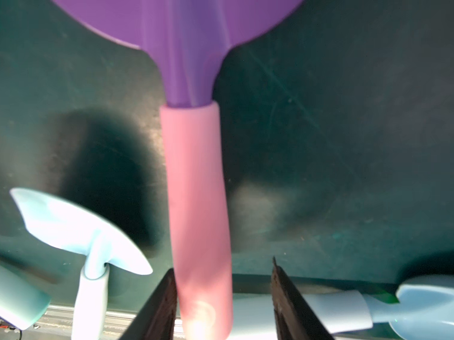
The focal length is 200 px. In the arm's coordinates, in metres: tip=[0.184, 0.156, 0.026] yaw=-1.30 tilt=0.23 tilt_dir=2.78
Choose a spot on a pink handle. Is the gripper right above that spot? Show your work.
Pink handle: pixel (215, 278)
Where the gripper would land: (221, 284)
Gap right in the image ≈ -0.002 m
Gap up in the image ≈ 0.019 m
Image right, in the arm's axes = (cos(yaw), sin(yaw)) = (cos(-1.30), sin(-1.30)) = (0.267, -0.964)
Image up, in the arm's axes = (-sin(yaw), cos(yaw)) = (0.964, 0.267)
Move = gap right * image right + gap up * image up = -0.002 * (0.267, -0.964) + 0.019 * (0.964, 0.267) = (0.018, 0.007) m
Target = tip + move = (0.184, 0.156) + (0.018, 0.007) = (0.202, 0.163) m
Length of the move = sqrt(0.018^2 + 0.007^2) = 0.019 m
Lined up (within 0.02 m)? 0.019 < 0.02, so yes
